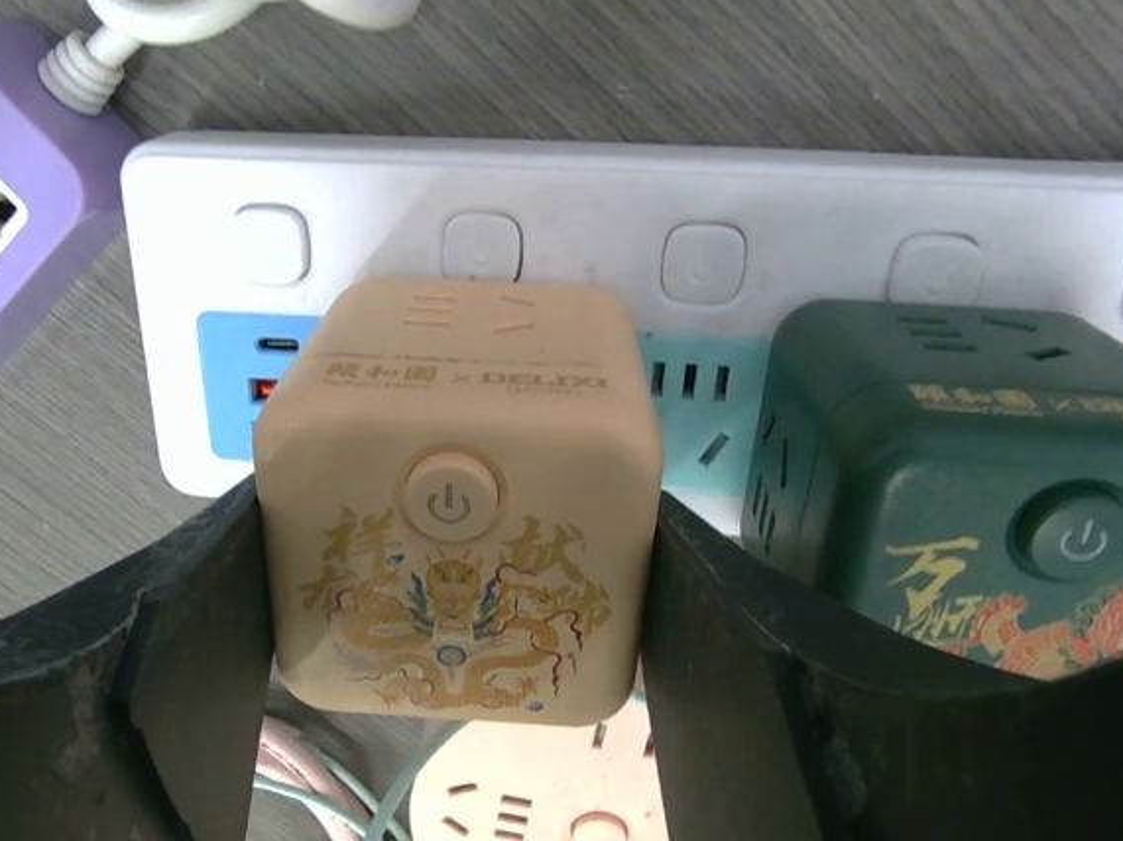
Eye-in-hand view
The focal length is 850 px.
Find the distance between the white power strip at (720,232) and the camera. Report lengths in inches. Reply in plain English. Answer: Measured from the camera, the white power strip at (720,232) is 6.2 in away.
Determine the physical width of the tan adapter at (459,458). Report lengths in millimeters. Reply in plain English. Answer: The tan adapter at (459,458) is roughly 56 mm across.
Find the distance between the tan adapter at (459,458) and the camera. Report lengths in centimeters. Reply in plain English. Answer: Measured from the camera, the tan adapter at (459,458) is 11.4 cm away.
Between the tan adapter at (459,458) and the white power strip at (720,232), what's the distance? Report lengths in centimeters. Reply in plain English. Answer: The distance separating the tan adapter at (459,458) and the white power strip at (720,232) is roughly 7.5 cm.
